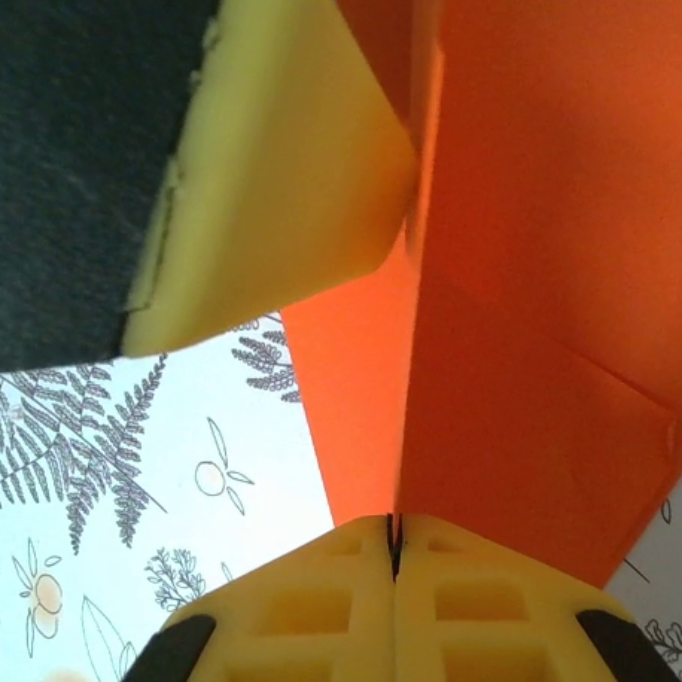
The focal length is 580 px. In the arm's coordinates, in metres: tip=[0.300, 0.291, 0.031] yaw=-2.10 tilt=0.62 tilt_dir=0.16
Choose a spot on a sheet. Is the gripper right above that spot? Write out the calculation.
Sheet: at (577, 265)
Going straight down, the gripper lands at: (433, 513)
Error right in the image ≈ 0.027 m
Error up in the image ≈ 0.045 m
Image right, in the arm's axes = (cos(yaw), sin(yaw)) = (cos(-2.10), sin(-2.10)) = (-0.505, -0.863)
Image up, in the arm's axes = (-sin(yaw), cos(yaw)) = (0.863, -0.505)
Move = error right · image right + error up · image up = 0.027 · (-0.505, -0.863) + 0.045 · (0.863, -0.505) = (0.025, -0.046) m
Target = tip + move = (0.300, 0.291) + (0.025, -0.046) = (0.325, 0.245) m
Distance to move = √(0.025² + (-0.046)²) = 0.052 m
Lined up (within 0.02 m)? 0.052 ≥ 0.02, so no
